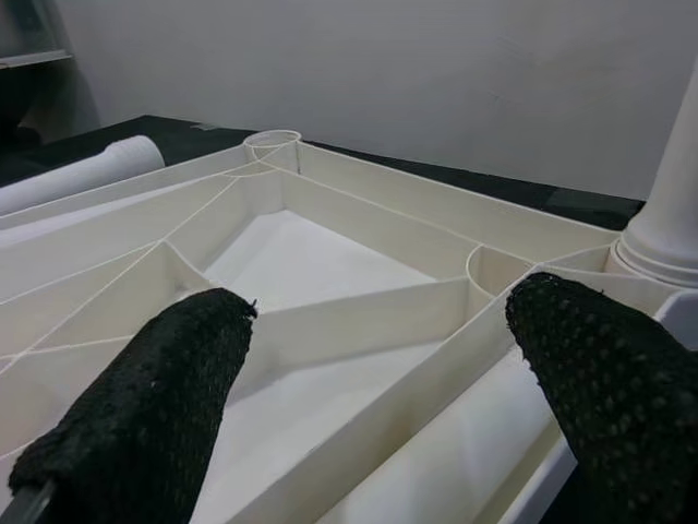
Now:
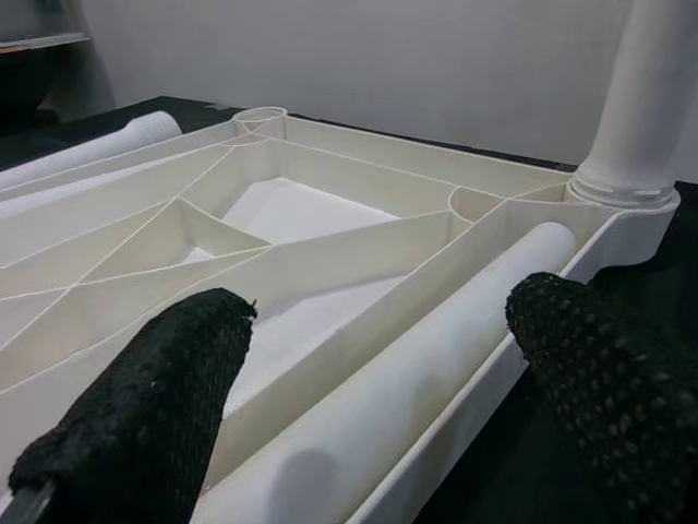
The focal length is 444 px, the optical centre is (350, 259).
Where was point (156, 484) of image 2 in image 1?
on the gripper
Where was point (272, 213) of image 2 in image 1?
[273, 260]
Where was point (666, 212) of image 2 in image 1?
out of view
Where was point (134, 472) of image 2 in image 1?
on the gripper
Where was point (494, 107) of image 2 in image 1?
[515, 143]
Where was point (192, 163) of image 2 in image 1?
[187, 198]
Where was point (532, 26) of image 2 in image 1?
[560, 60]
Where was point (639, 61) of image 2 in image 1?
out of view
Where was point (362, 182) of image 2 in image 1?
[375, 228]
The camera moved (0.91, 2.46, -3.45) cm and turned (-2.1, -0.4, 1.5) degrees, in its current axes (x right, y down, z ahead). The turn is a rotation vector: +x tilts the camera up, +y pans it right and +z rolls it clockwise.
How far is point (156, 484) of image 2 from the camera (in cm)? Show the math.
In image 1: it moves with the camera, so can't triangulate
Estimated depth ≈ 5.8 cm
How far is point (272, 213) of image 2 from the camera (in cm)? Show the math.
In image 1: (273, 260)
Lens distortion: small
Without the rotation = (273, 260) rotated by (2.1, 0.4, -1.5) degrees = (276, 246)
Parallax in y = 246 − 213 = 33 px
Pixels from centre = 246 − 259 = -13 px
Depth = (focal length × move down − pixels from centre × move ahead) / parallax = (444 × 2.46 − (-13) × (-3.45)) / 33 = (1092.24 − 44.85) / 33 = 1047.39 / 33 = 31.7 cm
